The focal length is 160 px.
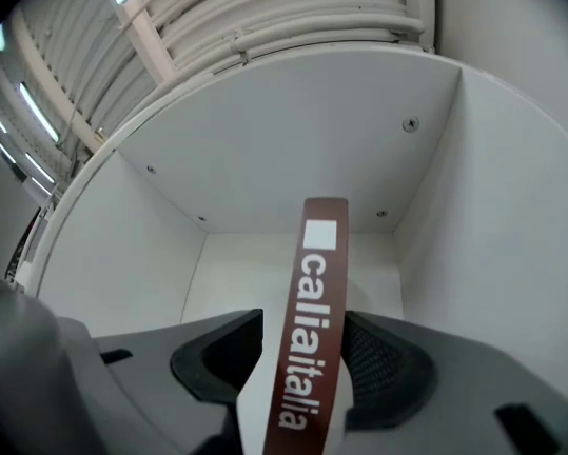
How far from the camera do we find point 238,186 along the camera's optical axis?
214 mm

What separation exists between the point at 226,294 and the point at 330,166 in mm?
263

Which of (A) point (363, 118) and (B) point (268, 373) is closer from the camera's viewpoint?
(A) point (363, 118)

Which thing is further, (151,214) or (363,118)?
(151,214)

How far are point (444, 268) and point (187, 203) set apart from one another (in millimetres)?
368

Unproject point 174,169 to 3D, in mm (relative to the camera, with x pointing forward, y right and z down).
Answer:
(198, -155, -83)

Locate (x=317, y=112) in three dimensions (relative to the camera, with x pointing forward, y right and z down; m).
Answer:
(0.118, 0.027, -0.099)

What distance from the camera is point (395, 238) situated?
223mm

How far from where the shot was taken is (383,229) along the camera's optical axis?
231mm

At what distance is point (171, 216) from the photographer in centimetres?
26.2

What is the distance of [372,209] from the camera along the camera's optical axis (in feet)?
0.67

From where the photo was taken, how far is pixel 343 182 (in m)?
0.18

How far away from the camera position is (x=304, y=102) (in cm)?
11.3

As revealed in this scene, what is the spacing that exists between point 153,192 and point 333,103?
286 millimetres

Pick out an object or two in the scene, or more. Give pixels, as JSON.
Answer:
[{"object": "dark brown book", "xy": [313, 316]}]

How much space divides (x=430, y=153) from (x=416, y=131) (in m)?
0.03

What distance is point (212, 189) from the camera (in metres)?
0.23

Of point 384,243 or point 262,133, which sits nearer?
point 262,133
